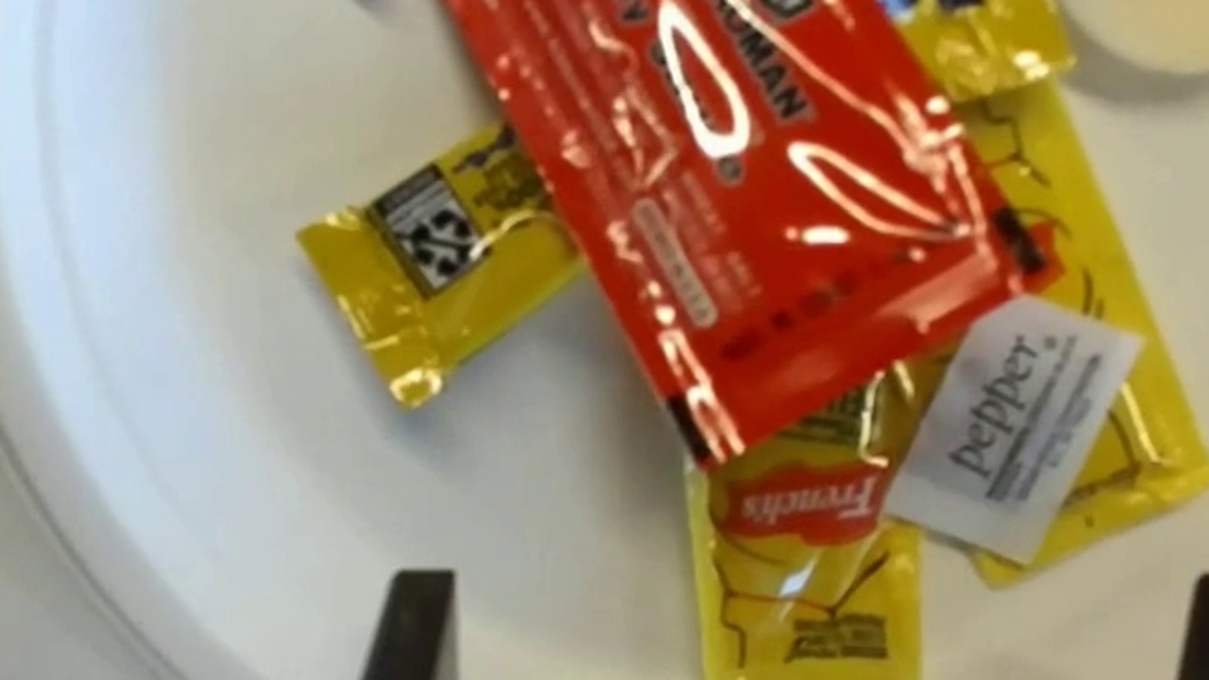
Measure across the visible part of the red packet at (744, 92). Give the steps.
Physical span ≈ 4.6 cm
Opposite edges: (559, 205), (882, 10)
Span in pixels = √((882 − 559)² + (205 − 10)²) = 377 px
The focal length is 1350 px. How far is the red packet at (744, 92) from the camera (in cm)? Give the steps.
Distance from the camera = focal length × physical span / span in pixels = 1350 × 4.6 / 377 = 16.5 cm
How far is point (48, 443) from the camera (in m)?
0.186
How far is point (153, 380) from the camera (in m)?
0.192
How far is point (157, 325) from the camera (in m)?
0.191
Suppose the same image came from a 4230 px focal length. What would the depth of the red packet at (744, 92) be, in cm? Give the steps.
Distance from the camera = focal length × physical span / span in pixels = 4230 × 4.6 / 377 = 51.6 cm
